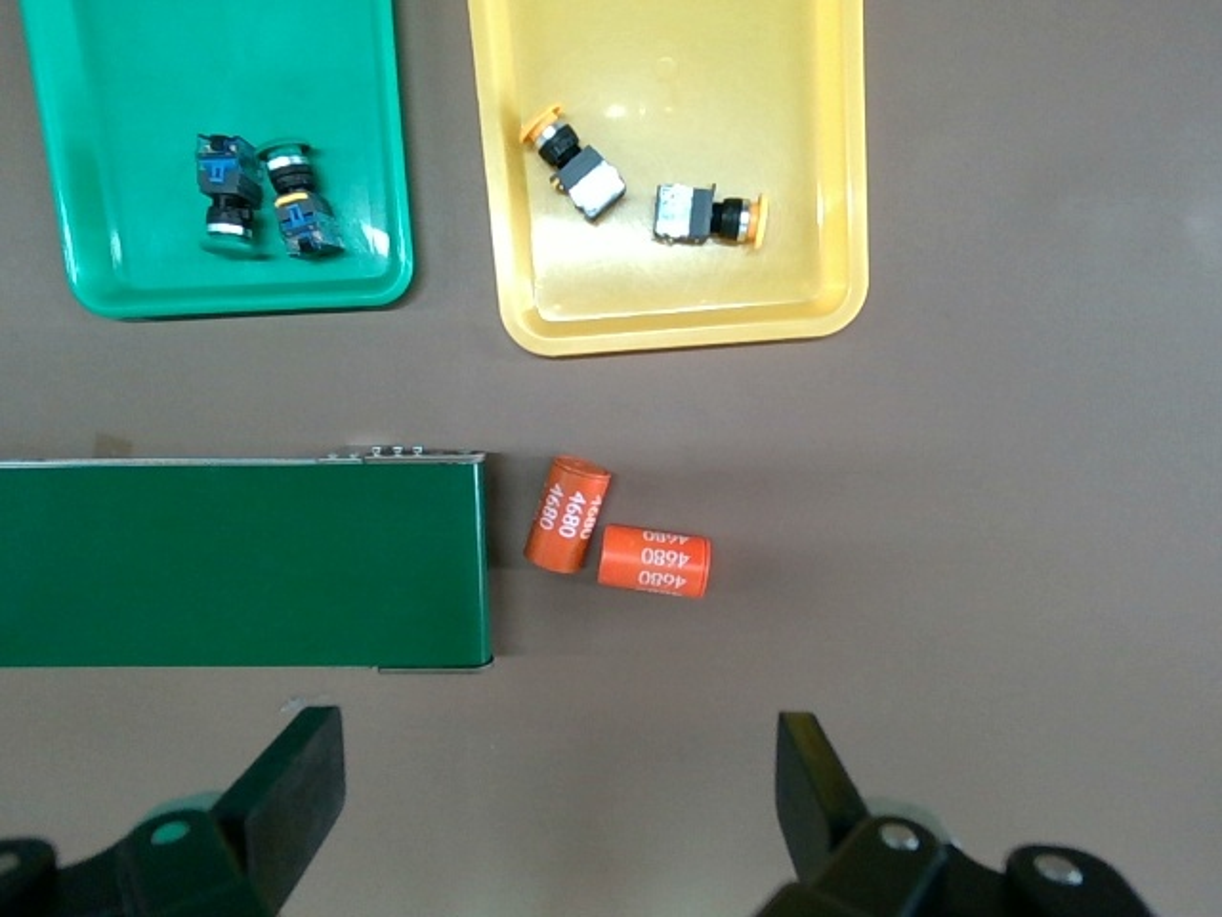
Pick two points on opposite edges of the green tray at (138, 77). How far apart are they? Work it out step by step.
Real size ≈ 25.4 cm
Opposite edges: (48, 161), (401, 143)
Size in pixels = sqrt((401 - 48)^2 + (161 - 143)^2) = 353 px
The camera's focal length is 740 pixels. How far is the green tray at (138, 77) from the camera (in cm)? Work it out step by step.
Distance = focal length * real size / size in pixels = 740 * 25.4 / 353 = 53.2 cm
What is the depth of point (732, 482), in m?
0.579
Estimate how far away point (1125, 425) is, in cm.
56.7
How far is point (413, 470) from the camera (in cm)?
51.2
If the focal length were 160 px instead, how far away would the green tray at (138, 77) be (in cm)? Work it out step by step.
Distance = focal length * real size / size in pixels = 160 * 25.4 / 353 = 11.5 cm
